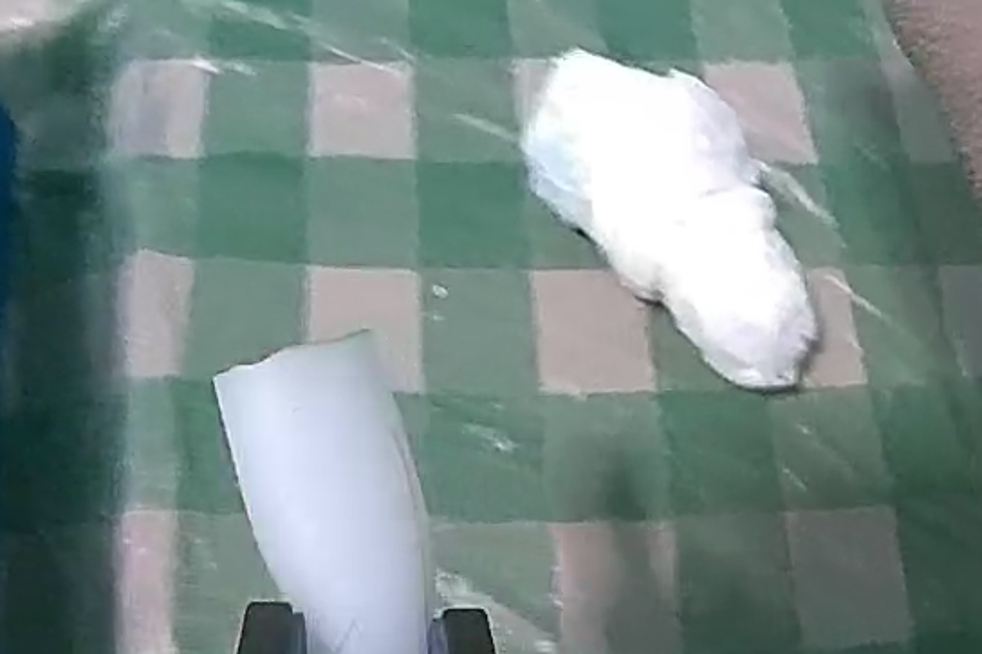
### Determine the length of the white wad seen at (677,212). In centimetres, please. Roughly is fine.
10 centimetres.

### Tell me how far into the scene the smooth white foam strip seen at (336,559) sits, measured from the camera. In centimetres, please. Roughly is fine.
12 centimetres.

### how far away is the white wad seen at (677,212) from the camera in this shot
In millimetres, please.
259 millimetres.

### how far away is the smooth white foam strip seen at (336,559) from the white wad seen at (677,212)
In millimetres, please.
168 millimetres.

